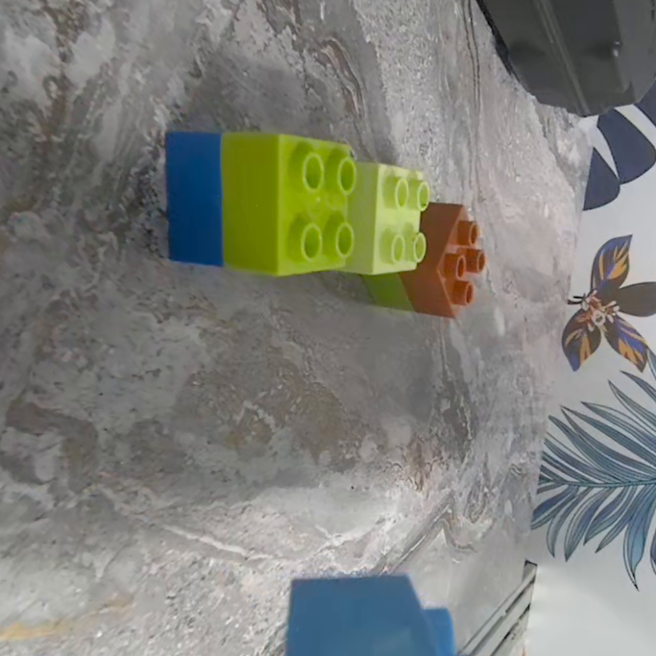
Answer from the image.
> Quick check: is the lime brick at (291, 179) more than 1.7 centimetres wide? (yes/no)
yes
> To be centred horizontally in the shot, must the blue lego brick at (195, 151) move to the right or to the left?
right
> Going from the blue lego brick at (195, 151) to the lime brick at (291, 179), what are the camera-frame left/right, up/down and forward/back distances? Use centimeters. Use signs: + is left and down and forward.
-2.5, +0.9, -0.6
